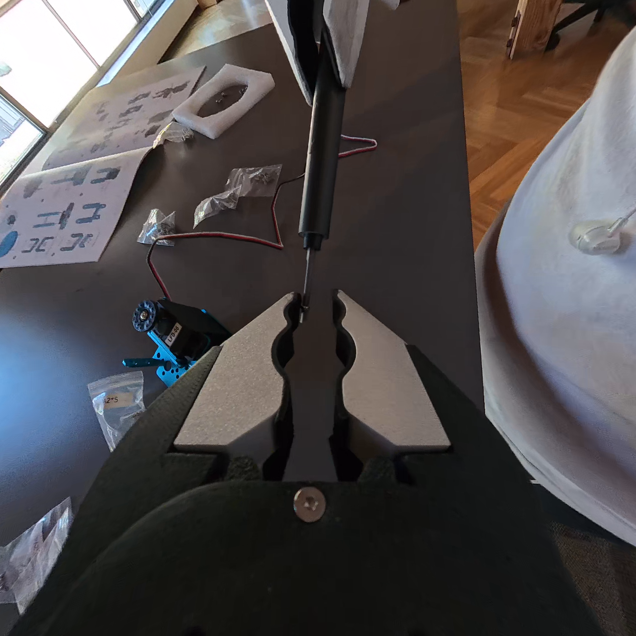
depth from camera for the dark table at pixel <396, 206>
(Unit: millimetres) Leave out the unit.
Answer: 221
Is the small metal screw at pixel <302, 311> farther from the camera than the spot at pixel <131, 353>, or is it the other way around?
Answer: spot at pixel <131, 353>
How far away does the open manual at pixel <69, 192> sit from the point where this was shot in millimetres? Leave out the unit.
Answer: 389
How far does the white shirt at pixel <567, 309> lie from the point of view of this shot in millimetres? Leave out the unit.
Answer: 134
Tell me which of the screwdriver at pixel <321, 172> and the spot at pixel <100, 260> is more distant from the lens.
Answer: spot at pixel <100, 260>
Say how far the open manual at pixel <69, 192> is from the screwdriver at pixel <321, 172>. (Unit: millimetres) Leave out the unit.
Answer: 458
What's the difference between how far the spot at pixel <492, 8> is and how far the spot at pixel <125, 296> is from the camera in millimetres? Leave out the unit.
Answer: 1804
